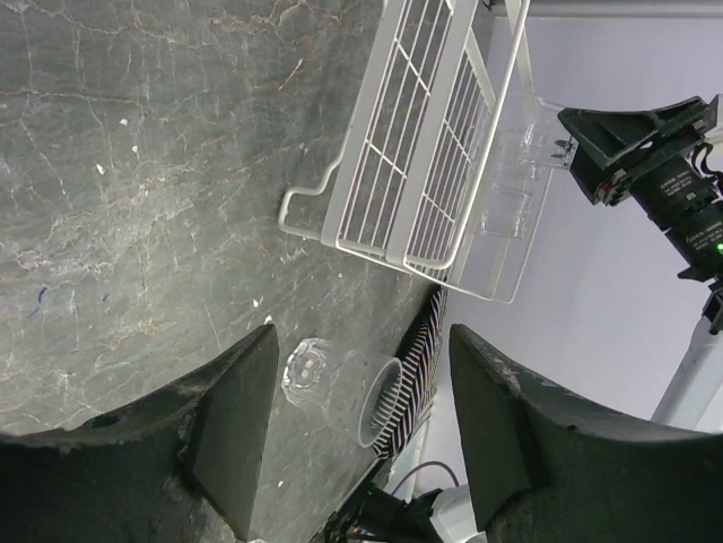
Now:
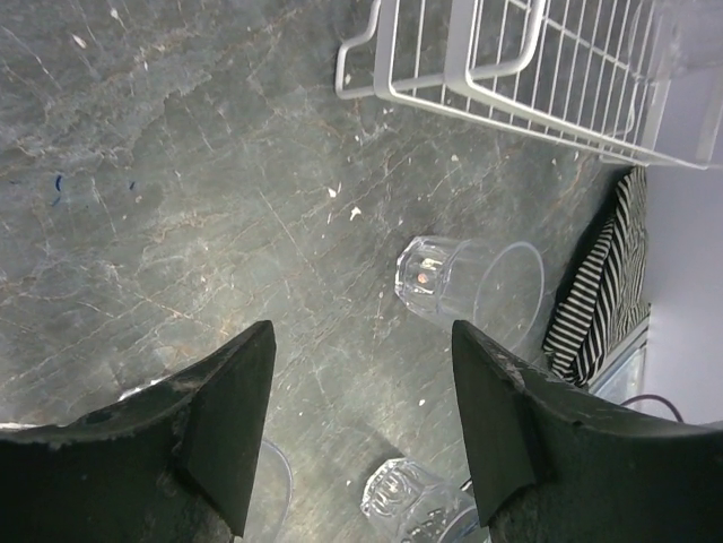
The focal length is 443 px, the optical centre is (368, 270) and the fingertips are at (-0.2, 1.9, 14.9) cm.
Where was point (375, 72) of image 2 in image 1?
[324, 225]
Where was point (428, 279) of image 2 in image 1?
[308, 375]
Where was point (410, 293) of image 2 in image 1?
[293, 387]
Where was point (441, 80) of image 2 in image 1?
[381, 253]
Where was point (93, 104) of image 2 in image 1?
[94, 223]
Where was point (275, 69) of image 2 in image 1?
[239, 202]
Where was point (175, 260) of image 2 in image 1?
[122, 366]
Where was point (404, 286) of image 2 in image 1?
[290, 382]
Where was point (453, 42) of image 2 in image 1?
[397, 233]
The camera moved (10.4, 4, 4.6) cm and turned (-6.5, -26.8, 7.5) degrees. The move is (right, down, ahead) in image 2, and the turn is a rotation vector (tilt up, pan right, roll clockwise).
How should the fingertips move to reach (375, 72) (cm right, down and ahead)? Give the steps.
Same point in image 1: (324, 225)
Lens distortion: small
With the camera's turn undone = (324, 225) rotated by (6.5, 26.8, -7.5) degrees = (530, 160)
Parallax in x = 530 - 375 = 155 px
Pixels from centre = 530 - 368 = 162 px
Depth = (focal length * move right - pixels from centre * move ahead) / parallax = (443 * 10.4 - 162 * 4.6) / 155 = (4607.2 - 745.2) / 155 = 3862 / 155 = 24.9 cm
Right of the camera = (x - centre x) * depth / focal length = (375 - 368) * 24.9 / 443 = 0.4 cm
Down from the camera = (y - centre y) * depth / focal length = (72 - 270) * 24.9 / 443 = -11.1 cm
Offset = (right, down, depth) - fingertips = (0.4, -11.1, 24.9) - (-0.2, 1.9, 14.9) = (0.6, -13.0, 10.0) cm
Between the fingers? no
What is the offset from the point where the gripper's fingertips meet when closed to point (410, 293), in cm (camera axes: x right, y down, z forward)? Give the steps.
Same point in image 1: (293, 387)
Lens distortion: small
With the camera's turn undone = (293, 387) rotated by (6.5, 26.8, -7.5) degrees = (517, 332)
Parallax in x = 517 - 410 = 107 px
Pixels from centre = 517 - 368 = 149 px
Depth = (focal length * move right - pixels from centre * move ahead) / parallax = (443 * 10.4 - 149 * 4.6) / 107 = (4607.2 - 685.4) / 107 = 3921.8 / 107 = 36.7 cm
Right of the camera = (x - centre x) * depth / focal length = (410 - 368) * 36.7 / 443 = 3.5 cm
Down from the camera = (y - centre y) * depth / focal length = (293 - 270) * 36.7 / 443 = 1.9 cm
Offset = (right, down, depth) - fingertips = (3.5, 1.9, 36.7) - (-0.2, 1.9, 14.9) = (3.7, 0.0, 21.8) cm
Between the fingers? no
